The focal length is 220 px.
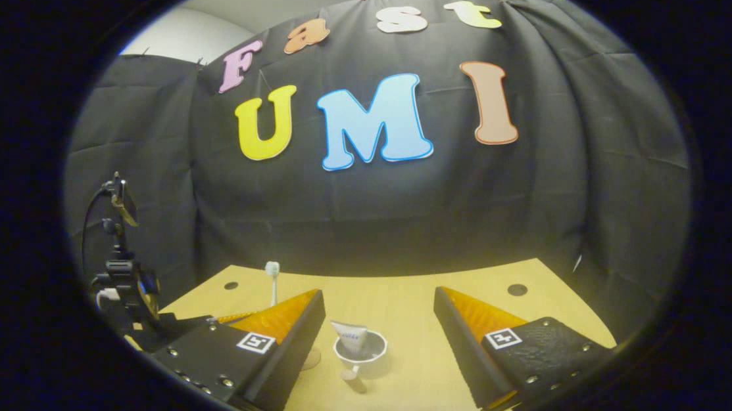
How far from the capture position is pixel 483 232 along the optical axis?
540 millimetres

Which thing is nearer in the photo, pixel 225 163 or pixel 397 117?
pixel 397 117

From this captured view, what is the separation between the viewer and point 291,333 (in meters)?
0.082

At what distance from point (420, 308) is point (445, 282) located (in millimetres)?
119

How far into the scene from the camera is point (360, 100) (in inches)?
23.07

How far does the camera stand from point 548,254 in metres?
0.481

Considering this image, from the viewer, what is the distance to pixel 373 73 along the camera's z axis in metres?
0.559

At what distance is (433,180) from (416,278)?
0.994 ft

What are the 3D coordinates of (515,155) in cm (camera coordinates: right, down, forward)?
(42.4, -16.0, 47.7)

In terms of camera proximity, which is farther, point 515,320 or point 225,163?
point 225,163

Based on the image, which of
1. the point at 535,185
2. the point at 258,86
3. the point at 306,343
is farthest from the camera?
the point at 258,86

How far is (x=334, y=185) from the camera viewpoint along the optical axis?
0.639 m

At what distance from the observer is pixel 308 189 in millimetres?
666

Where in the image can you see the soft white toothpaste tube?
(349, 339)

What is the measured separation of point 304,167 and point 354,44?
0.562 meters

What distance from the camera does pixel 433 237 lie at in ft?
1.896

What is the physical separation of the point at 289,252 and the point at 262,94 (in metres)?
0.730

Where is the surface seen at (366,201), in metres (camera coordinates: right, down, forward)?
(0.000, -0.012, 0.616)
